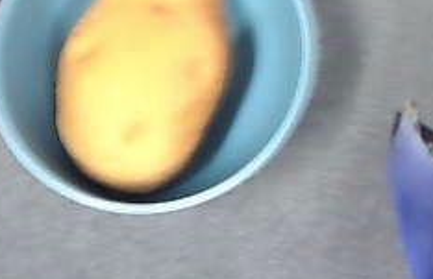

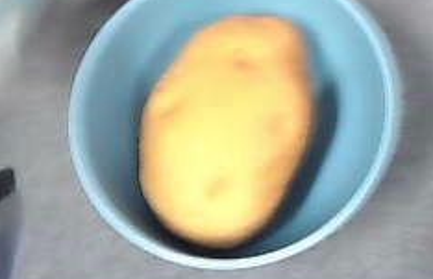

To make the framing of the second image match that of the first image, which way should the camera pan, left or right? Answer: right
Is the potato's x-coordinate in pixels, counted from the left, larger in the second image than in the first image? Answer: yes
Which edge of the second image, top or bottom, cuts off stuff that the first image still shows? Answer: bottom
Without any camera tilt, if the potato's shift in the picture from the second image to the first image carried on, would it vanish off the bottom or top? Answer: top
